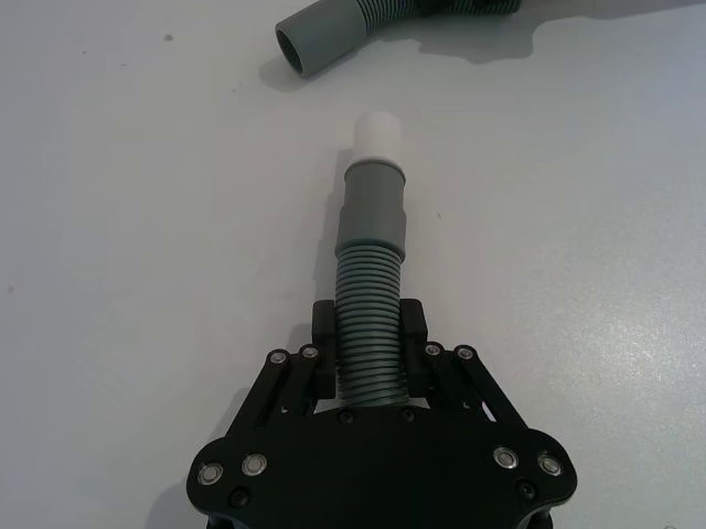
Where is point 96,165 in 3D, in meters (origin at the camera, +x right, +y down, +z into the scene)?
(-0.110, -0.043, 0.185)

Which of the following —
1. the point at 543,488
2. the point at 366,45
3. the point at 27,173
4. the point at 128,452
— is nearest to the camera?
the point at 543,488

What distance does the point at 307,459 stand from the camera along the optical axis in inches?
3.90

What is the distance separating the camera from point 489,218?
0.190m

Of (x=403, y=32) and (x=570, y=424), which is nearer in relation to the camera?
(x=570, y=424)

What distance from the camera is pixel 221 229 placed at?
0.573 ft

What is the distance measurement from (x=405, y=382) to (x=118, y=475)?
0.095 meters

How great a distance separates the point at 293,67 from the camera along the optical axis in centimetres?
22.6

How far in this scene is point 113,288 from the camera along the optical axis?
0.523ft

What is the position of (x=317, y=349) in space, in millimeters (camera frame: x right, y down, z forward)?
(-12, 28, 147)

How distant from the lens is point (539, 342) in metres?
0.165

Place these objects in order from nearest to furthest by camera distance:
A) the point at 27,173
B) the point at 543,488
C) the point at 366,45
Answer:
the point at 543,488 → the point at 27,173 → the point at 366,45

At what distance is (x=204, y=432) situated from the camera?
139mm

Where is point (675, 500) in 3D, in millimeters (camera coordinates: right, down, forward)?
(108, 79, 144)

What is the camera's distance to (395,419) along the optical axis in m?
0.110

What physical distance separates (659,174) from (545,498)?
0.627ft

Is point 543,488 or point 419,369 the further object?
point 419,369

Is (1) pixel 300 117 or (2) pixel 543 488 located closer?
(2) pixel 543 488

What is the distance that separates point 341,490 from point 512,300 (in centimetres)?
10.9

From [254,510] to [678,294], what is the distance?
7.42 inches

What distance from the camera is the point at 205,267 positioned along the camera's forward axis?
0.545ft

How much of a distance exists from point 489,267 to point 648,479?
9.1 centimetres

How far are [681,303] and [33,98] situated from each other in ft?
0.995
